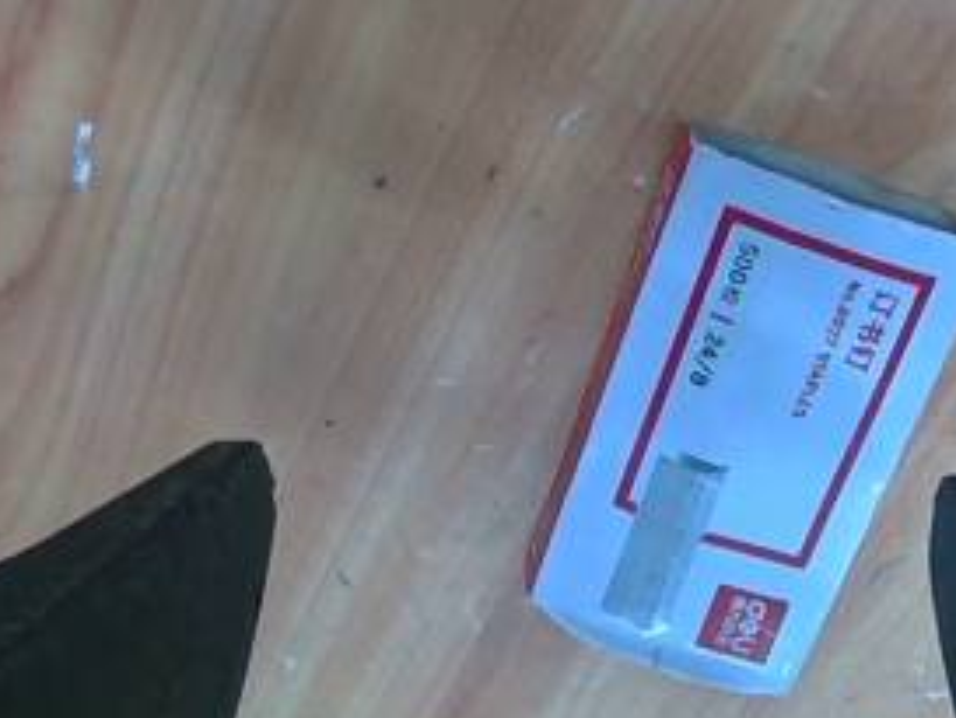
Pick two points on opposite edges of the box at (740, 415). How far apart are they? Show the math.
Actual size ≈ 3.9 cm
Edge pixels: (598, 363), (890, 471)
Size in the image = √((890 - 598)² + (471 - 363)²) = 311 px
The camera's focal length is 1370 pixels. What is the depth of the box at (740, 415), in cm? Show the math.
Distance from the camera = focal length × actual size / size in the image = 1370 × 3.9 / 311 = 17.2 cm
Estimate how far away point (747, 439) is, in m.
0.171
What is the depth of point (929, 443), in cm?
18.3
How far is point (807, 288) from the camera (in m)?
0.163
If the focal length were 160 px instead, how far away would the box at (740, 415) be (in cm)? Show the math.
Distance from the camera = focal length × actual size / size in the image = 160 × 3.9 / 311 = 2.0 cm
